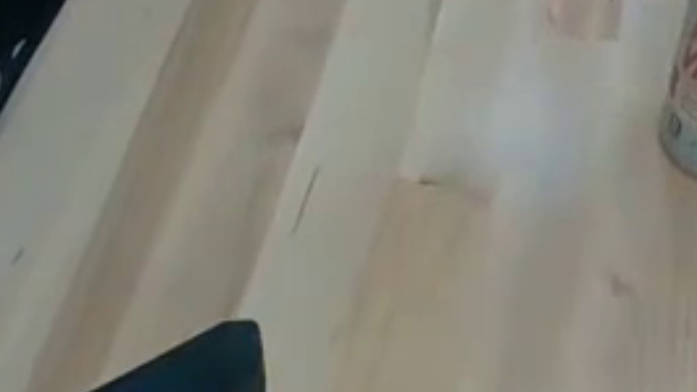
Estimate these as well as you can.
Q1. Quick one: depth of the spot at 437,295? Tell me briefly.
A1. Close to 33.1 cm.

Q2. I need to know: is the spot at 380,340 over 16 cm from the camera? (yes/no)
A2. Yes.

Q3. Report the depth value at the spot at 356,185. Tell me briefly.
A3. Depth: 36.6 cm.

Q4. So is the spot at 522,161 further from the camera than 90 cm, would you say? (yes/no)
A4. No.

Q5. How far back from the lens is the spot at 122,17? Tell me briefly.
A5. Roughly 44.3 cm.

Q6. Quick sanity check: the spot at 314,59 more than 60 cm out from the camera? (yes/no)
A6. No.

